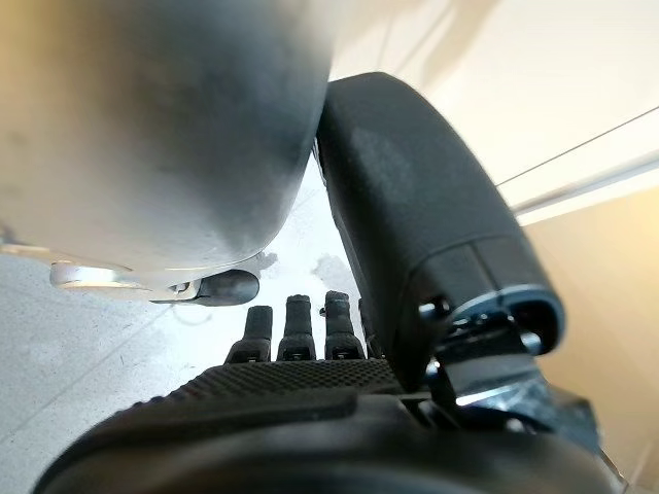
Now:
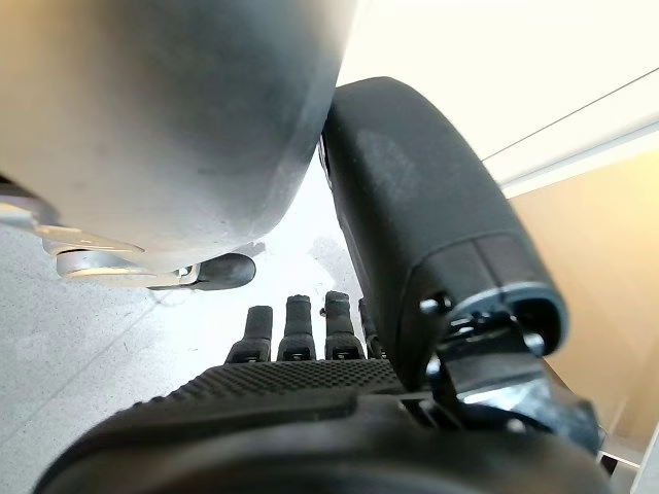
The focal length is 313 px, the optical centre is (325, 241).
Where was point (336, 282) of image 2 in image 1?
hidden
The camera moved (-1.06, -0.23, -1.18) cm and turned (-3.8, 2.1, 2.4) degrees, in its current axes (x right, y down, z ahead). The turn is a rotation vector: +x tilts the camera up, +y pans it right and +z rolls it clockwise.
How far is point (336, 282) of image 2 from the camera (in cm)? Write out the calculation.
Same point in image 1: hidden, so can't triangulate
Depth by eye ≈ 74.5 cm
